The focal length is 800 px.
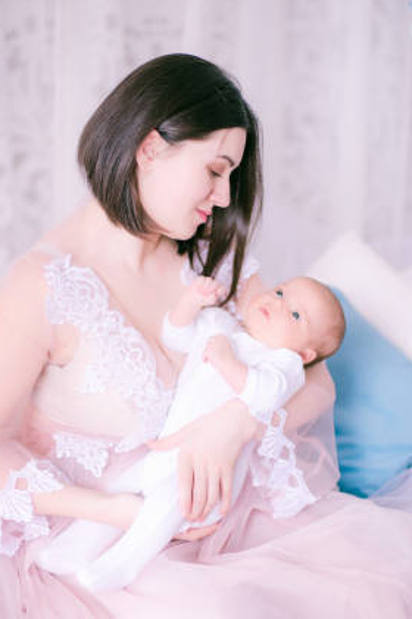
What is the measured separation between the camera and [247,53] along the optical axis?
2578mm

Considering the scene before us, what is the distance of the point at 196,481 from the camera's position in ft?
4.40

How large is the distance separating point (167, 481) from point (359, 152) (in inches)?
70.5

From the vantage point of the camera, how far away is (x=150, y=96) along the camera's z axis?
4.70 feet

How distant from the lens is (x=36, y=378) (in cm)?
141

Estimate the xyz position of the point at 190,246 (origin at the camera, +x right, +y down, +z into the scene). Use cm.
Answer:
(-3, -14, 176)

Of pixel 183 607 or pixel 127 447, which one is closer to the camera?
pixel 183 607

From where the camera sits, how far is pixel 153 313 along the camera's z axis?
1594mm

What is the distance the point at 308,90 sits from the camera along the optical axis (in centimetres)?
281

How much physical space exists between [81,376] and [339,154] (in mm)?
1694

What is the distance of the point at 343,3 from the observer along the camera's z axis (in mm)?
2741

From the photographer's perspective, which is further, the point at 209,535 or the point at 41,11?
the point at 41,11

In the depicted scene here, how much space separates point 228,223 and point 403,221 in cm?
161

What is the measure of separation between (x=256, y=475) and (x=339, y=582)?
276mm

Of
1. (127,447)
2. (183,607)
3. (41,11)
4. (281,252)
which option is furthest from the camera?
(281,252)

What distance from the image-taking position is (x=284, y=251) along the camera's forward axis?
2771mm

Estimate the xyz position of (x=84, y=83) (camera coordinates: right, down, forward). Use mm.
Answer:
(-352, -654, 2347)

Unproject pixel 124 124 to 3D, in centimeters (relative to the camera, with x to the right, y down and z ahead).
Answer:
(-15, -33, 145)

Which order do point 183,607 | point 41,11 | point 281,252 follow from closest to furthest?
point 183,607
point 41,11
point 281,252

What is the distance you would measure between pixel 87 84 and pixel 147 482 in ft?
4.53

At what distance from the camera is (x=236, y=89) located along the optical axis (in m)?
1.51

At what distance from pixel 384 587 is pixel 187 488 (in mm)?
371

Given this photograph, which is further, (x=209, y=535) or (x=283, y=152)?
(x=283, y=152)
